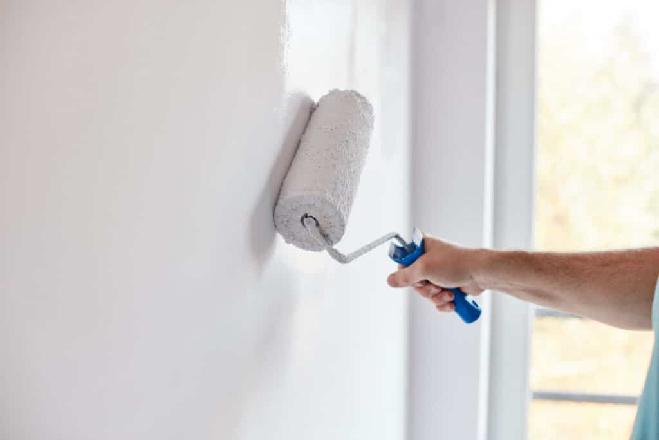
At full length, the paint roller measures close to 0.3 metres.
